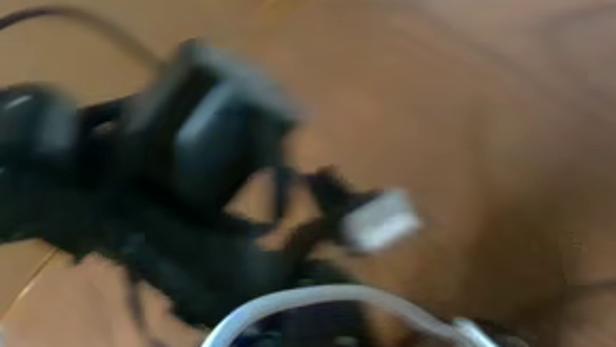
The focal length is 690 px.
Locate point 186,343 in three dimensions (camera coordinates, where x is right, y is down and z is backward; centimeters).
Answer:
(-11.3, 15.8, -63.0)

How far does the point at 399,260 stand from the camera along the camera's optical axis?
513 mm

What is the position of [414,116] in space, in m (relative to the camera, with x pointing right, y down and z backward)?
(0.086, -0.048, -0.612)

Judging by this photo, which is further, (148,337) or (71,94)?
(71,94)

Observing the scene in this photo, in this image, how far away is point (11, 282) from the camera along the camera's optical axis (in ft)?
3.389

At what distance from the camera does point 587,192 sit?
446 millimetres

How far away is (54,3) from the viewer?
90.5 centimetres

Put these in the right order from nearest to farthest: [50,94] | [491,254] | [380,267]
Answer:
[50,94] < [491,254] < [380,267]

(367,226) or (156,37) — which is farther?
(156,37)

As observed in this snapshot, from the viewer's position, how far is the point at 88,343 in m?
0.765

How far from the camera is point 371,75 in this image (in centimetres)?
69.9

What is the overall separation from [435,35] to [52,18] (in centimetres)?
53.1

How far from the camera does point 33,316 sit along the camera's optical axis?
0.942m

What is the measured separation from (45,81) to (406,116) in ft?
1.826

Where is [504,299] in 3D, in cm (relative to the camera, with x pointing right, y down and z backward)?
(11.2, 7.4, -43.5)

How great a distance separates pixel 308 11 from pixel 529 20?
37.6 cm

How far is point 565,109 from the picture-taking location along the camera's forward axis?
1.643 feet

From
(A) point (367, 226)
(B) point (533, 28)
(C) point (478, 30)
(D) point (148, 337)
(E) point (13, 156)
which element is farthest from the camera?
(D) point (148, 337)

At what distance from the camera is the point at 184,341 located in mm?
635

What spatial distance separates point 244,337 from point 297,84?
1.568 feet

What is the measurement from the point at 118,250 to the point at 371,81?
40.6 centimetres

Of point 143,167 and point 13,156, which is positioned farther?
point 143,167
